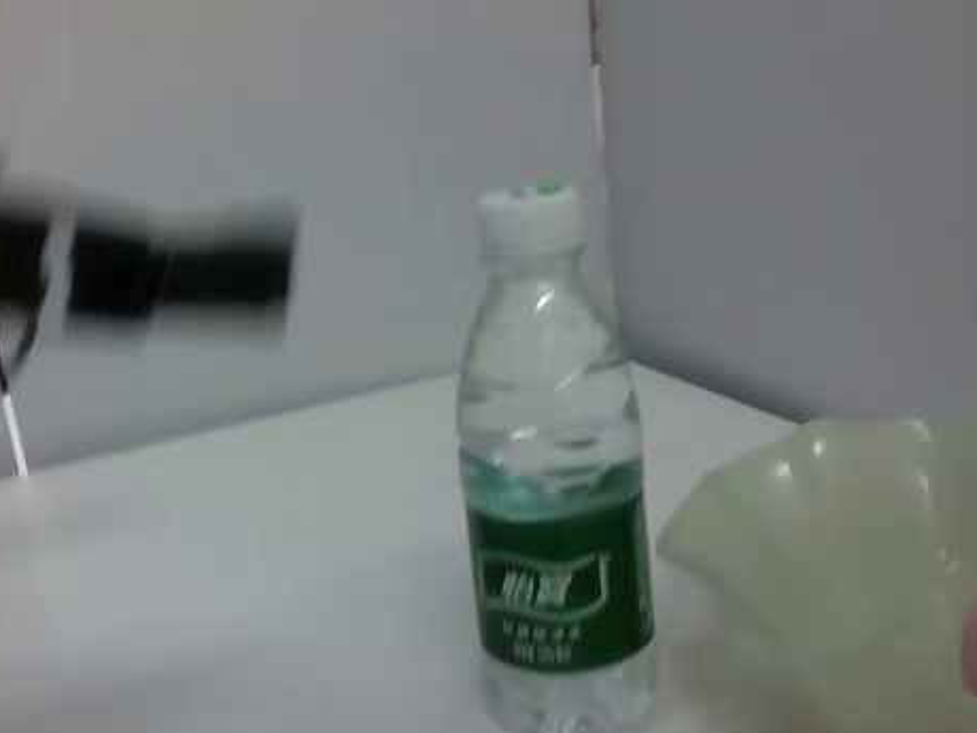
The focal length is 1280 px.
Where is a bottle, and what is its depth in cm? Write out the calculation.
Location: (561, 466)
Endpoints: (460, 473), (642, 461)
Span in pixels = sqrt((642 - 460)**2 + (473 - 461)**2) = 182 px
Actual span ~ 5.8 cm
Depth = focal length * actual span / span in pixels = 1280 * 5.8 / 182 = 40.8 cm
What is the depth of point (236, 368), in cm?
80.9
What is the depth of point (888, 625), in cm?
46.7
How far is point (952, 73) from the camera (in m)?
0.54
